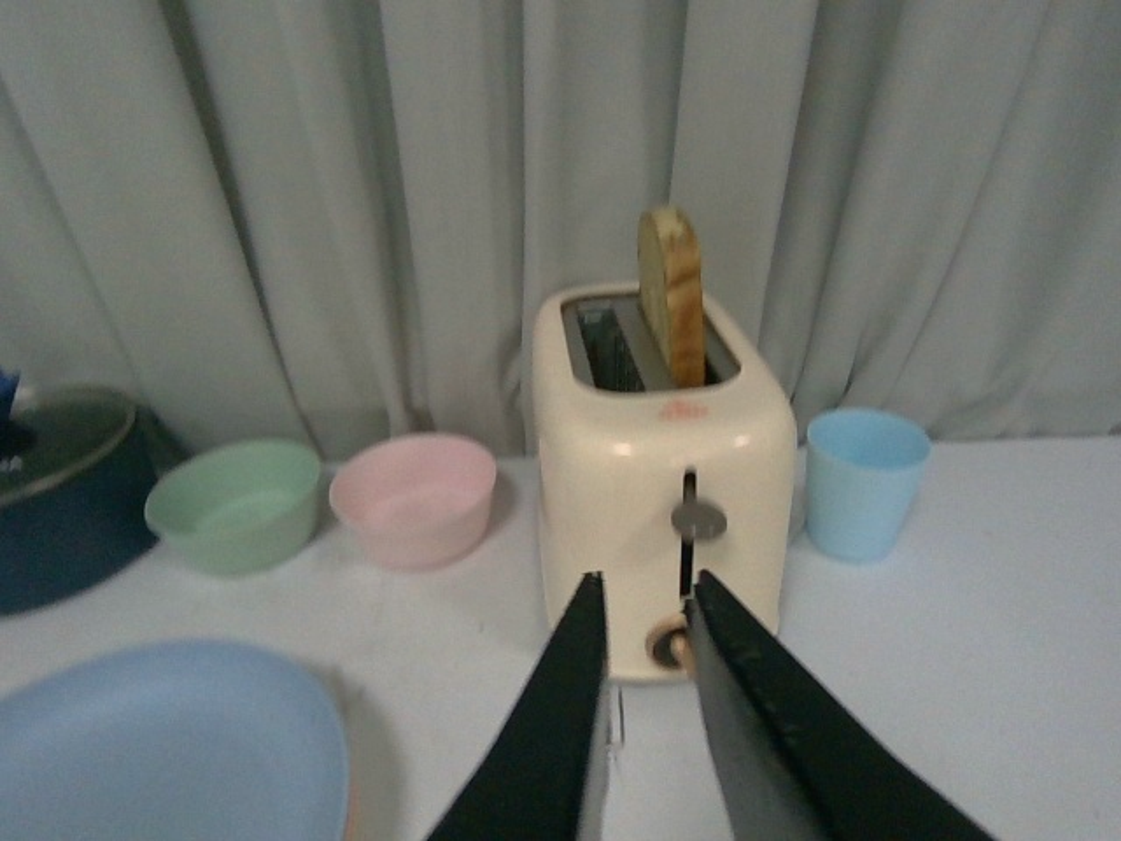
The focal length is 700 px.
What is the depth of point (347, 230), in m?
0.460
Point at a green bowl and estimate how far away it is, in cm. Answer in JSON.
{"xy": [235, 508], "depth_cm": 53.9}
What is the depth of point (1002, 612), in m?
0.429
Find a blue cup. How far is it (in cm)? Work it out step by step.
Location: (843, 517)
Edge pixels: (867, 409), (867, 559)
Size in pixels = 559 - 409 = 150 px
True size ≈ 10.4 cm
Distance from the camera = focal length * true size / size in pixels = 700 * 10.4 / 150 = 48.5 cm
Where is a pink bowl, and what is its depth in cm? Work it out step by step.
Location: (414, 494)
Edge pixels: (330, 501), (489, 501)
Size in pixels = 489 - 330 = 159 px
True size ≈ 11.3 cm
Distance from the camera = focal length * true size / size in pixels = 700 * 11.3 / 159 = 49.7 cm
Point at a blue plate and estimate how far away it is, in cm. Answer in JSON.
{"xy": [169, 740], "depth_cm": 36.0}
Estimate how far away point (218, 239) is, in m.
0.468
